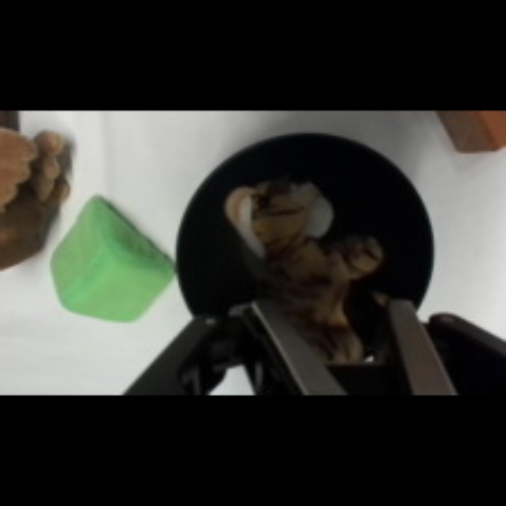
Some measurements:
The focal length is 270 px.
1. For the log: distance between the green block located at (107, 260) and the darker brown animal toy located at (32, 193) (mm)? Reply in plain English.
It's about 87 mm.
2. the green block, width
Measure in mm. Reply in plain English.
97 mm or so.
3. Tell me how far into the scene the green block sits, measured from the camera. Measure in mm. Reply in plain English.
Roughly 214 mm from the viewpoint.
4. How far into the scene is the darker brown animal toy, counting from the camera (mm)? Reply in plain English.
Close to 224 mm.
